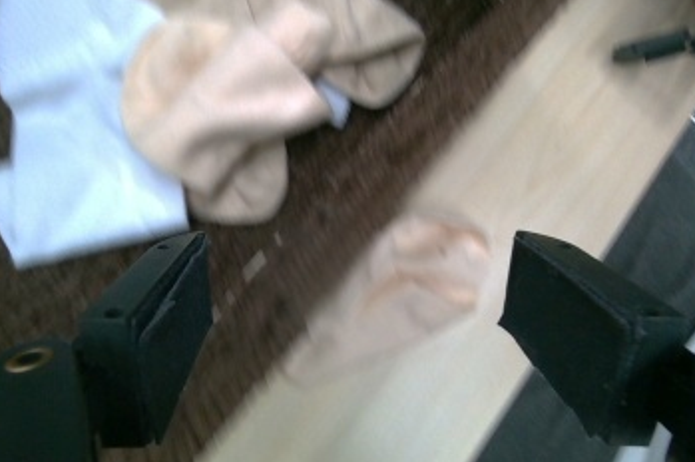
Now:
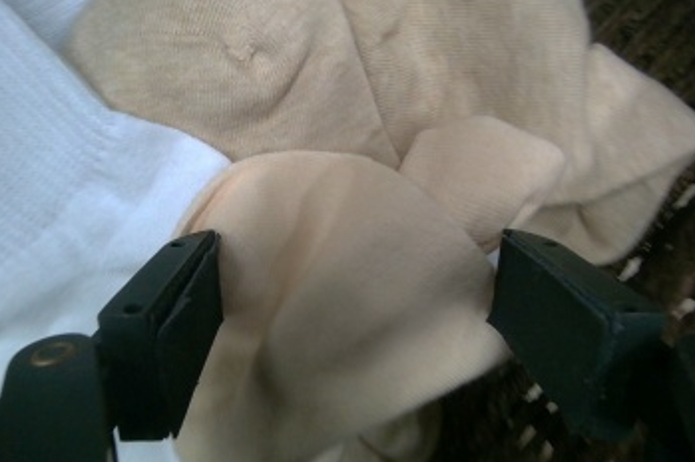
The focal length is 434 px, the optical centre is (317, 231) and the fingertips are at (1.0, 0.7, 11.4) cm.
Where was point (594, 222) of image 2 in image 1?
[367, 77]
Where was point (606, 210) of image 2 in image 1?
[373, 70]
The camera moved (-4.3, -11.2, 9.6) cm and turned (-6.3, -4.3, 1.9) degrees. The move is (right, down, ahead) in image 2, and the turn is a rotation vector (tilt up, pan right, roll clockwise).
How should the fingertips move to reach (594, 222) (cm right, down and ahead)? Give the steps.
Same point in image 1: (367, 77)
Lens distortion: small
Without the rotation = (367, 77) rotated by (6.3, 4.3, -1.9) degrees = (397, 16)
Shift in y = 16 - 222 = -206 px
Pixels from centre = 16 - 231 = -215 px
Depth = (focal length * move down - pixels from centre * move ahead) / shift = (434 * (-11.2) - (-215) * 9.6) / (-206) = (-4860.8 - (-2064)) / (-206) = -2796.8 / (-206) = 13.6 cm
Right of the camera = (x - centre x) * depth / focal length = (594 - 317) * 13.6 / 434 = 8.7 cm
Down from the camera = (y - centre y) * depth / focal length = (222 - 231) * 13.6 / 434 = -0.3 cm
From the fingertips = (right, down, depth) - fingertips = (8.7, -0.3, 13.6) - (1.0, 0.7, 11.4) = (7.7, -1.0, 2.2) cm
If I closed now, would that point be between the fingertips? no
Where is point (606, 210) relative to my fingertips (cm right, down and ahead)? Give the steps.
Same point in image 1: (373, 70)
Lens distortion: small
Without the rotation = (373, 70) rotated by (6.3, 4.3, -1.9) degrees = (404, 8)
Shift in x = 404 - 606 = -202 px
Pixels from centre = 404 - 317 = 87 px
Depth = (focal length * move right - pixels from centre * move ahead) / shift = (434 * (-4.3) - 87 * 9.6) / (-202) = (-1866.2 - 835.2) / (-202) = -2701.4 / (-202) = 13.4 cm
Right of the camera = (x - centre x) * depth / focal length = (606 - 317) * 13.4 / 434 = 8.9 cm
Down from the camera = (y - centre y) * depth / focal length = (210 - 231) * 13.4 / 434 = -0.6 cm
From the fingertips = (right, down, depth) - fingertips = (8.9, -0.6, 13.4) - (1.0, 0.7, 11.4) = (7.9, -1.3, 2.0) cm
If I closed now, would that point be between the fingertips? no
